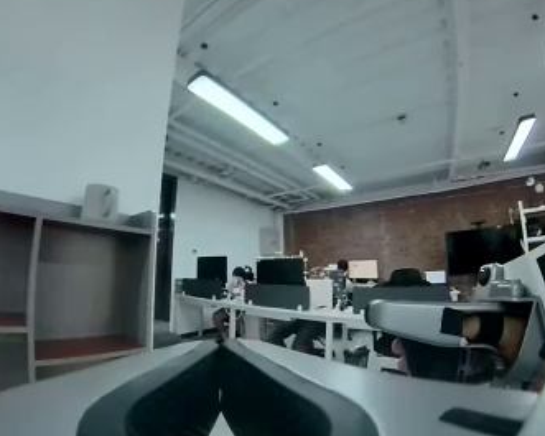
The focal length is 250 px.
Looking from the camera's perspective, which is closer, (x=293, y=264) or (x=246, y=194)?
(x=293, y=264)

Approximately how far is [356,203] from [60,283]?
567.3 cm

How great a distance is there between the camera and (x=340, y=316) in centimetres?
233.0

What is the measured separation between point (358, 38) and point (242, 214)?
4036 millimetres

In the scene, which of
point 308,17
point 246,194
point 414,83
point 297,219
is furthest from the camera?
point 297,219

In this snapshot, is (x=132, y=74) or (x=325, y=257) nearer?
(x=132, y=74)

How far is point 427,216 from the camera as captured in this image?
4.991m

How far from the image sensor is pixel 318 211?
595.3cm

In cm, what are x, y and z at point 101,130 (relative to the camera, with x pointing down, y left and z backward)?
(-25.8, 48.5, -58.5)

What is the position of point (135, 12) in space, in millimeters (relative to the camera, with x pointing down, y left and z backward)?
(-822, 497, -707)

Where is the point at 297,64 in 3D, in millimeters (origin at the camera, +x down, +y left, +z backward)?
(-1430, -275, -2148)

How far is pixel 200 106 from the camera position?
8.527 feet

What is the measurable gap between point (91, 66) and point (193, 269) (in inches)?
149.76

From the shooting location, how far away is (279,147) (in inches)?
145.86

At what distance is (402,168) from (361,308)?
3.254 meters

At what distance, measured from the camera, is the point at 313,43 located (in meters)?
1.906

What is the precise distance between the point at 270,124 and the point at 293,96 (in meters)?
0.589

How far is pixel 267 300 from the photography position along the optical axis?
9.286 feet

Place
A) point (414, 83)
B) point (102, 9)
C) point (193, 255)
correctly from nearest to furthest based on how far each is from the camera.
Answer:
point (102, 9), point (414, 83), point (193, 255)

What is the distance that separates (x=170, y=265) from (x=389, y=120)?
12.541 feet

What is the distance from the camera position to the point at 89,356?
0.388m

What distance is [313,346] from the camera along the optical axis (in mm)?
3357
